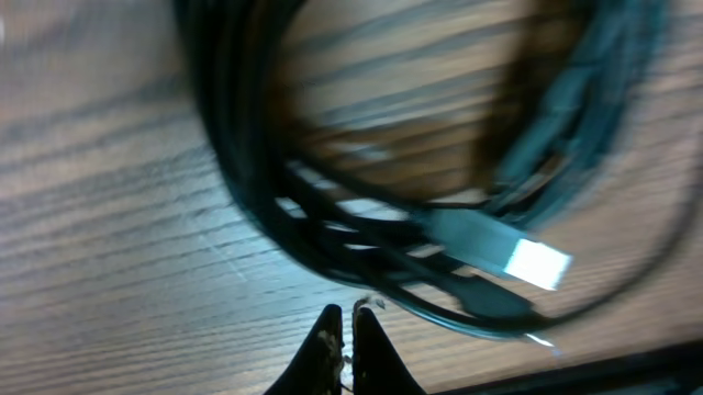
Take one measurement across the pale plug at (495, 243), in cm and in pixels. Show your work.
Real span ≈ 1.6 cm
Edges: (483, 270), (505, 224)
Apparent span = sqrt((505 - 483)^2 + (270 - 224)^2) = 51 px
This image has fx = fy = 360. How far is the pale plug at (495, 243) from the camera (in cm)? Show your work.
Distance = focal length * real span / apparent span = 360 * 1.6 / 51 = 11.3 cm
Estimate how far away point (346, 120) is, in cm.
11.1
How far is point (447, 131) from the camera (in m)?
0.12
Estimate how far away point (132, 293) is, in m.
0.13
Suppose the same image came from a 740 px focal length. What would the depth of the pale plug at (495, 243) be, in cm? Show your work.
Distance = focal length * real span / apparent span = 740 * 1.6 / 51 = 23.2 cm
